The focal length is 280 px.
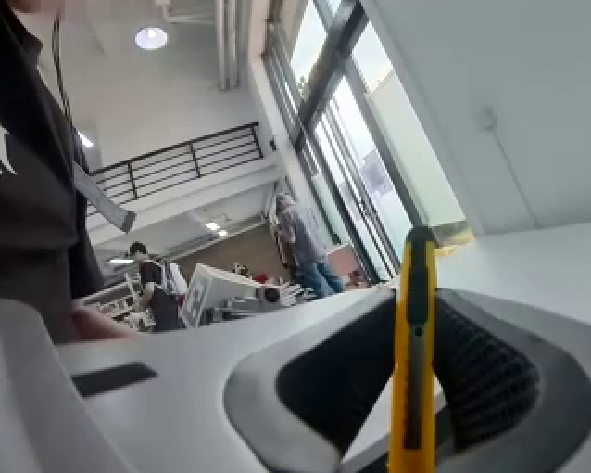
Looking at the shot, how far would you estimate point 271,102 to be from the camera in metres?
4.60

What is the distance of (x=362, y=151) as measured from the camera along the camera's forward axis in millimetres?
2662

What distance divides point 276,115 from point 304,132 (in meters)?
1.06

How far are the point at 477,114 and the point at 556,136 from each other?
1.231 ft

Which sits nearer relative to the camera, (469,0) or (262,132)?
(469,0)

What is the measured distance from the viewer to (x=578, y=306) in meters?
0.39

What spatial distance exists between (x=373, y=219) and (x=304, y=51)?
7.619 feet

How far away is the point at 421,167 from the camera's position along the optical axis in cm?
197.0

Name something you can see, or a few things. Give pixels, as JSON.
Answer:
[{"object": "yellow utility knife", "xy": [414, 355]}]

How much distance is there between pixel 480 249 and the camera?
41.29 inches

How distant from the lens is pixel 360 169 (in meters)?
2.88

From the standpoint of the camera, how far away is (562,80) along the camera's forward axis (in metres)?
0.50

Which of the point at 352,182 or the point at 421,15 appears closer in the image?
the point at 421,15

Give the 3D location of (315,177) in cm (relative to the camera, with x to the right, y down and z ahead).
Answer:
(29.0, -90.5, 438.2)

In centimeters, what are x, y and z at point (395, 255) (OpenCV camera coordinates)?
(106.1, 23.7, 300.0)

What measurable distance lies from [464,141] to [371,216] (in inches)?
79.30

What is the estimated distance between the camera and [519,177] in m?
0.86

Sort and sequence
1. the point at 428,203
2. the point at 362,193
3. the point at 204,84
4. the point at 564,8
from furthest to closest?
the point at 204,84, the point at 362,193, the point at 428,203, the point at 564,8
